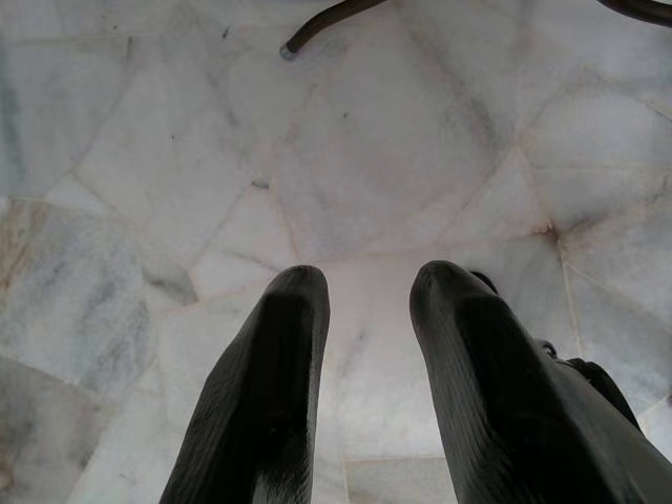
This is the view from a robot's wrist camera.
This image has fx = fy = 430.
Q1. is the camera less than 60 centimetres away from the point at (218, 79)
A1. no

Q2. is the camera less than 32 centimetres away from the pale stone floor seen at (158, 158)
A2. no

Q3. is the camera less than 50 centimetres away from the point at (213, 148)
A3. no

